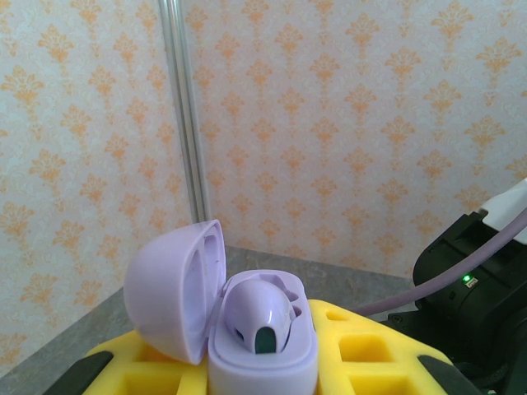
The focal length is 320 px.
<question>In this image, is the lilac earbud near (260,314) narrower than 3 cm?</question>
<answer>yes</answer>
